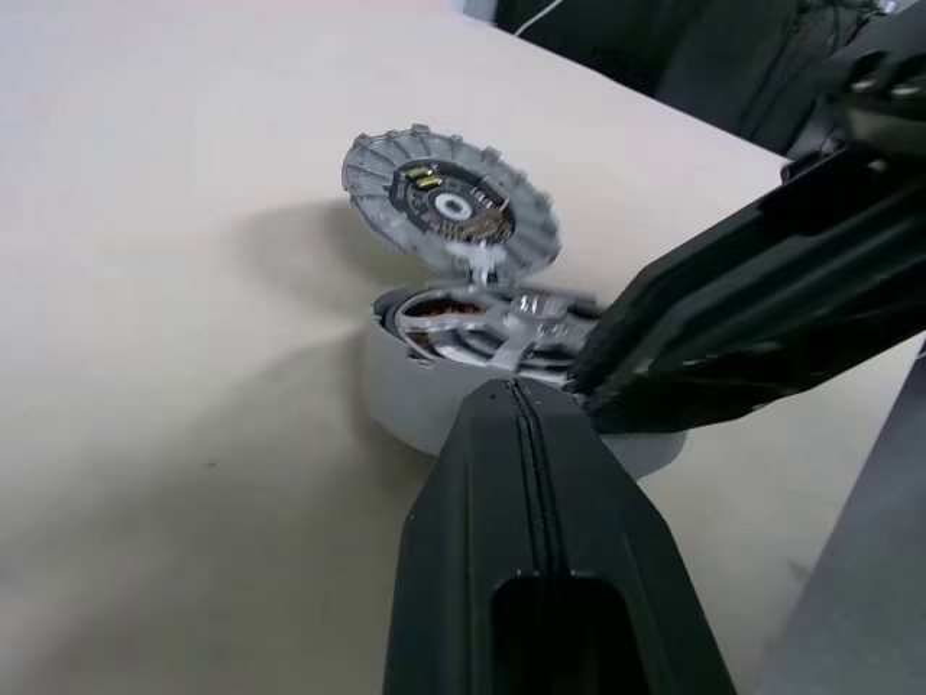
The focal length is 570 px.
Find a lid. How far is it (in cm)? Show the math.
Position in the image: (442, 196)
Edge pixels: (355, 142), (550, 262)
Apparent span = sqrt((550 - 355)**2 + (262 - 142)**2) = 229 px
Physical span ~ 8.9 cm
Distance = focal length * physical span / apparent span = 570 * 8.9 / 229 = 22.2 cm
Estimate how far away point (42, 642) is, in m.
0.107
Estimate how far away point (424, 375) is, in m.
0.131
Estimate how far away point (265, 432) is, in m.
0.156
